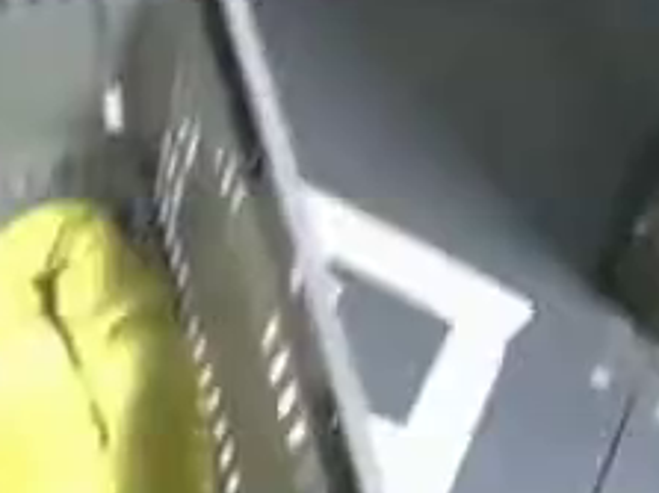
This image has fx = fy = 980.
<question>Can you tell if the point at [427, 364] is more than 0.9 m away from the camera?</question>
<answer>No</answer>
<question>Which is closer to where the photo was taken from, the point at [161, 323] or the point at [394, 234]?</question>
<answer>The point at [161, 323]</answer>
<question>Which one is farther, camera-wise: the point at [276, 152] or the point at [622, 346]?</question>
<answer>The point at [622, 346]</answer>
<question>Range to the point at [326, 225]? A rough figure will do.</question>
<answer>0.70 m</answer>
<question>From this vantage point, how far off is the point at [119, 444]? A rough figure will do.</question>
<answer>0.54 m</answer>
